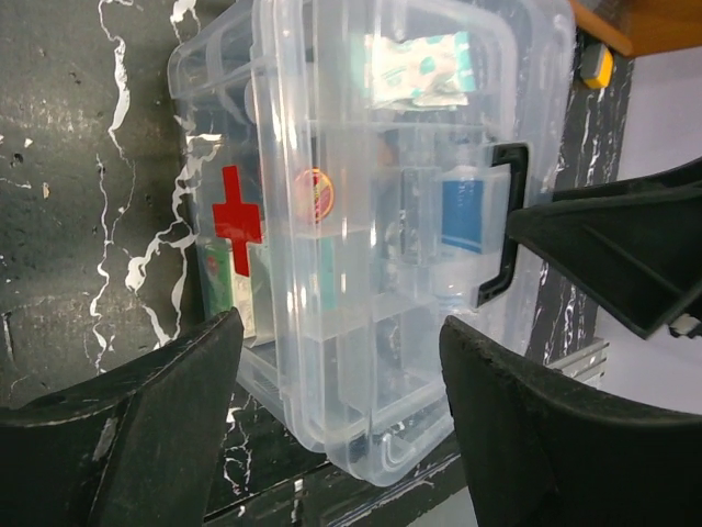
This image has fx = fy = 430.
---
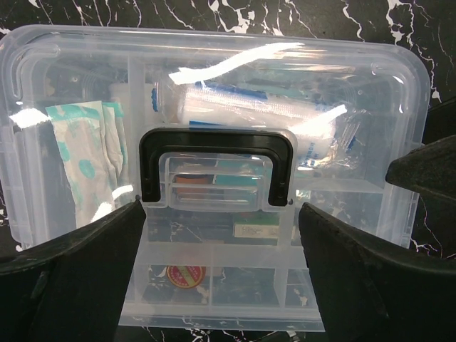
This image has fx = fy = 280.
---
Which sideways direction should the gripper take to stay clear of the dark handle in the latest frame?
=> Right.
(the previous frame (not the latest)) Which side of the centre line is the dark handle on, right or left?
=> Right.
